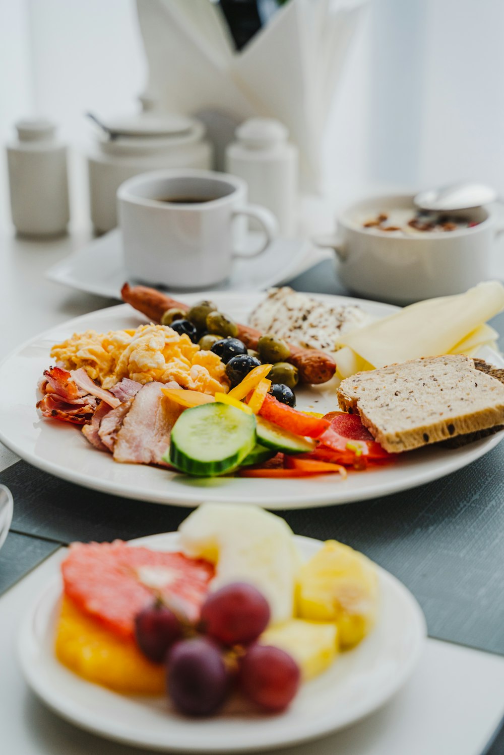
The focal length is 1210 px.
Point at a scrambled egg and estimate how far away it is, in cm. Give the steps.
Location: (143, 359)
Opposite edges: (54, 347), (225, 369)
Apparent span = √((225 − 54)² + (369 − 347)²) = 172 px
True span ≈ 8.3 cm
Distance from the camera = focal length × true span ÷ apparent span = 1210 × 8.3 ÷ 172 = 58.4 cm
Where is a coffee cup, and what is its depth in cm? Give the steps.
Location: (187, 226)
Opposite edges: (122, 229), (275, 220)
Apparent span = √((275 − 122)² + (229 − 220)²) = 153 px
True span ≈ 9.4 cm
Distance from the camera = focal length × true span ÷ apparent span = 1210 × 9.4 ÷ 153 = 74.3 cm
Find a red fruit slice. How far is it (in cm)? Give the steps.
Location: (132, 581)
Opposite edges: (63, 578), (208, 584)
Apparent span = √((208 − 63)² + (584 − 578)²) = 145 px
True span ≈ 5.0 cm
Distance from the camera = focal length × true span ÷ apparent span = 1210 × 5.0 ÷ 145 = 41.7 cm
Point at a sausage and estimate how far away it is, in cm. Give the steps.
Location: (249, 336)
Opposite edges: (121, 289), (334, 372)
Apparent span = √((334 − 121)² + (372 − 289)²) = 229 px
True span ≈ 11.9 cm
Distance from the camera = focal length × true span ÷ apparent span = 1210 × 11.9 ÷ 229 = 62.9 cm
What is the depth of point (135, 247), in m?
0.736
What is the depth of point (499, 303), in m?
0.617
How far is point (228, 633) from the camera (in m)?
0.393
